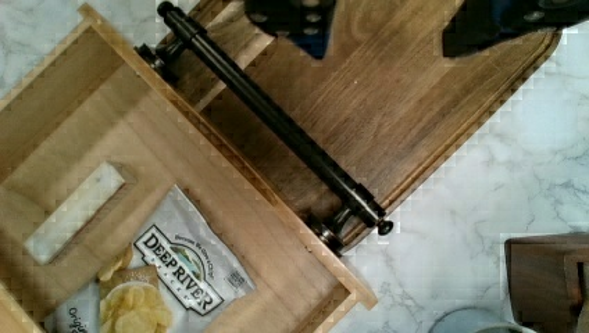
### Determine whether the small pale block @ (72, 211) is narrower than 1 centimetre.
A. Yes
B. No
B. No

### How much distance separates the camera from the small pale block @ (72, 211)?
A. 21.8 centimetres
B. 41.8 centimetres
B. 41.8 centimetres

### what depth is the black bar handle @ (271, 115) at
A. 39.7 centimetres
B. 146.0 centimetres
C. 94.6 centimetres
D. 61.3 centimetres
A. 39.7 centimetres

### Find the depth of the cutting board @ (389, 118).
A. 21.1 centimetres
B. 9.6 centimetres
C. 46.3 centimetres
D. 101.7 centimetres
C. 46.3 centimetres

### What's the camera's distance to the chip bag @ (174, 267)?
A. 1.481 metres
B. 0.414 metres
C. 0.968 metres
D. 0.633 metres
B. 0.414 metres

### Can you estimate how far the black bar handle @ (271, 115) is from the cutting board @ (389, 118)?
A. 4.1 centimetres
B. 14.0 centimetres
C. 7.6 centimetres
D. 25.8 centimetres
B. 14.0 centimetres

